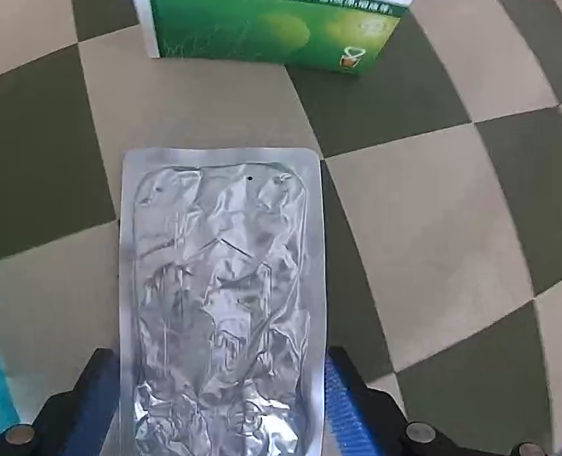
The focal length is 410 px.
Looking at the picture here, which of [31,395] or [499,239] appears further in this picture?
[499,239]

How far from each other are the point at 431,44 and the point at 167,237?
0.646 feet

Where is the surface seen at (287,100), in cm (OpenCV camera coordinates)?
(0.5, -6.4, 19.4)

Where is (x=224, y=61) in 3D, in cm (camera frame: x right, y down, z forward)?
(-2.7, -8.7, 19.4)

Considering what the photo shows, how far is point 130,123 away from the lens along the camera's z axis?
177 millimetres

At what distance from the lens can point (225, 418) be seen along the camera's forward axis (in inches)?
6.19

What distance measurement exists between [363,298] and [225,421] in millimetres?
82

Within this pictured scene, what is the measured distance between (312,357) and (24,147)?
0.557ft

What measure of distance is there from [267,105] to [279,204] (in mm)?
51

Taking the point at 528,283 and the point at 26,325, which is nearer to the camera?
the point at 26,325

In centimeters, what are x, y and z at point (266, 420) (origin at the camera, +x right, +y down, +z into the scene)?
(-0.4, 8.2, 15.9)

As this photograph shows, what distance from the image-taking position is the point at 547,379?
0.189 m

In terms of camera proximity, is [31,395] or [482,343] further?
[482,343]

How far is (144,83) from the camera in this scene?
183 mm

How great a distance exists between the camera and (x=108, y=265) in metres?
0.162

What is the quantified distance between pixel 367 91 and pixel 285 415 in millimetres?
166

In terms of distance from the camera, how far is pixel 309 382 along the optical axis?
166mm

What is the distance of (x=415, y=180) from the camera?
0.198 meters

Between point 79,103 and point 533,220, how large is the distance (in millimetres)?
261

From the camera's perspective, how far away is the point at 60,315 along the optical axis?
0.152 metres

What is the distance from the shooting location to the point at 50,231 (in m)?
0.159
